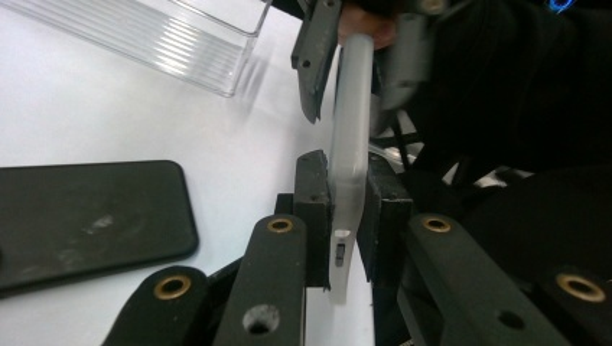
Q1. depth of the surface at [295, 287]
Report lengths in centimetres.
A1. 5.5 centimeters, roughly.

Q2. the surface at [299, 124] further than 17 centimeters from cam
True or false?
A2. true

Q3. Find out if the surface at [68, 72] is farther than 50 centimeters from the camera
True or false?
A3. false

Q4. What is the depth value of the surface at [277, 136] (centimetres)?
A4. 31.3 centimeters or so.

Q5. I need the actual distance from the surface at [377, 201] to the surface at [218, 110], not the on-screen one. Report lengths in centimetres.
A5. Somewhere around 25.1 centimeters.

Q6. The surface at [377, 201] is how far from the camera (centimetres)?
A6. The camera is 8.0 centimeters from the surface at [377, 201].

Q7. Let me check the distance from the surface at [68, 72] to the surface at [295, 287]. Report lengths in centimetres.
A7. My estimate is 29.4 centimeters.

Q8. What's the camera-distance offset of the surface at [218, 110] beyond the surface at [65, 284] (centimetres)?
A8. Looks like 12.7 centimeters.

